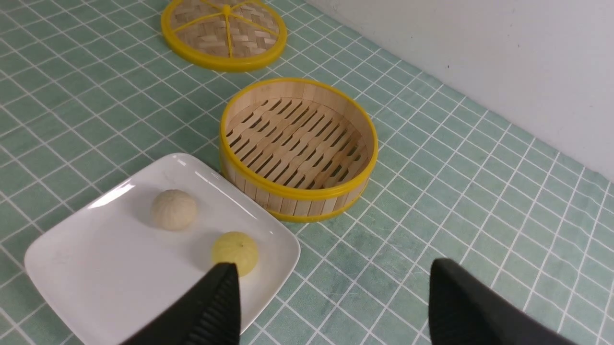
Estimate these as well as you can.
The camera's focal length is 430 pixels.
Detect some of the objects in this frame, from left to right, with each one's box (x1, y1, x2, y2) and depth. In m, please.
1. white tray: [25, 154, 300, 345], 0.495 m
2. woven bamboo lid: [162, 0, 287, 72], 0.770 m
3. yellow bun: [212, 231, 259, 276], 0.498 m
4. bamboo steamer basket: [220, 78, 378, 222], 0.640 m

